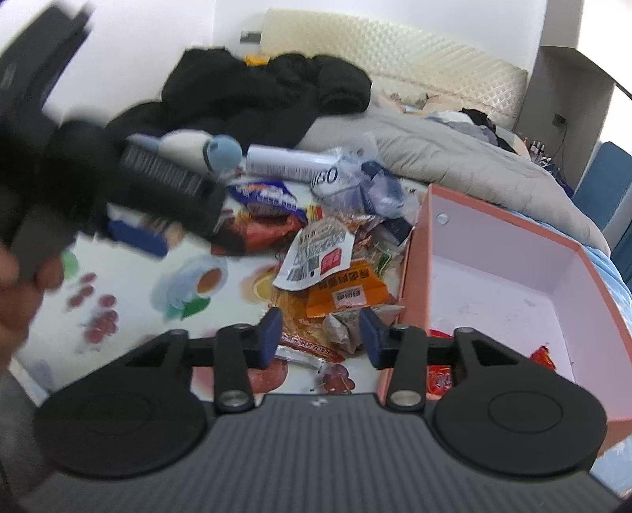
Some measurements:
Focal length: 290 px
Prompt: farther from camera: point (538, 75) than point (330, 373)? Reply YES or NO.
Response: YES.

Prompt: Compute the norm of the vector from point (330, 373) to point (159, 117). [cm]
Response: 73.9 centimeters.

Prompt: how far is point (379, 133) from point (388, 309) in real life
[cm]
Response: 54.1 centimeters.

